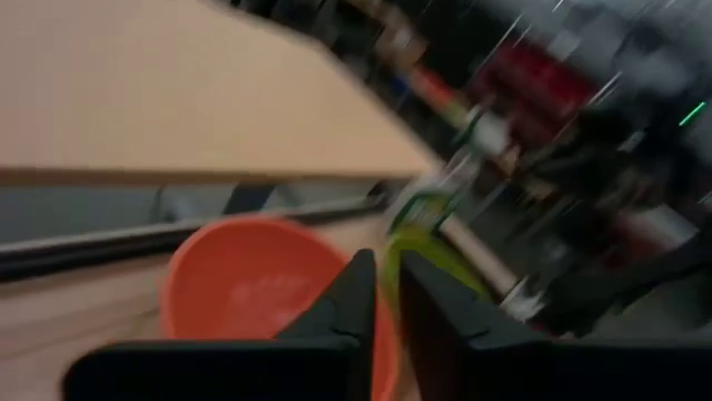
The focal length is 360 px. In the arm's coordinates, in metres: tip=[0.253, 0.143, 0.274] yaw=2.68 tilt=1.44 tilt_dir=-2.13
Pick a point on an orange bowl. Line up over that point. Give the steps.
Orange bowl: pixel (246, 291)
Where the gripper would land: below the image
Error right in the image ≈ -0.002 m
Error up in the image ≈ 0.186 m
Image right, in the arm's axes = (cos(yaw), sin(yaw)) = (cos(2.68), sin(2.68)) = (-0.895, 0.445)
Image up, in the arm's axes = (-sin(yaw), cos(yaw)) = (-0.445, -0.895)
Move = error right × image right + error up × image up = -0.002 × (-0.895, 0.445) + 0.186 × (-0.445, -0.895) = (-0.081, -0.167) m
New position = tip + move = (0.253, 0.143) + (-0.081, -0.167) = (0.172, -0.024) m
Distance to move = √((-0.081)² + (-0.167)²) = 0.186 m
Lined up already (within 0.02 m)? 0.186 ≥ 0.02, so no
